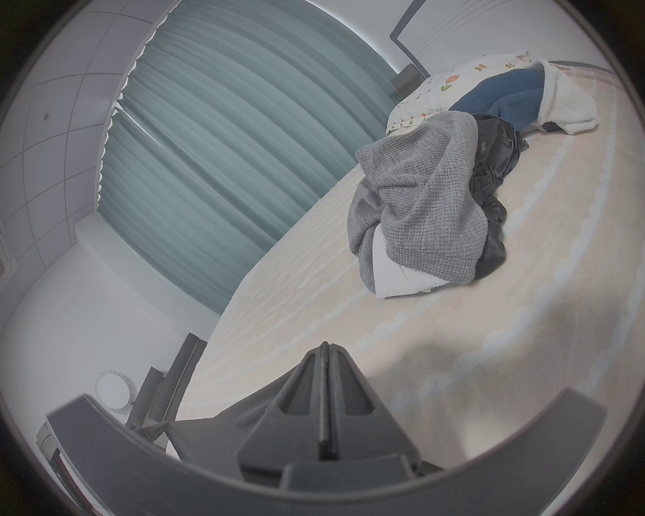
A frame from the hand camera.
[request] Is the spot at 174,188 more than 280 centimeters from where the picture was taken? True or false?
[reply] False.
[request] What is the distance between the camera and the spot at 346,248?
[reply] 38.3 centimeters.
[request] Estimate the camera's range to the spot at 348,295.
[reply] 27.6 centimeters.
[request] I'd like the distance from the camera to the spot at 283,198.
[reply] 137.7 centimeters.
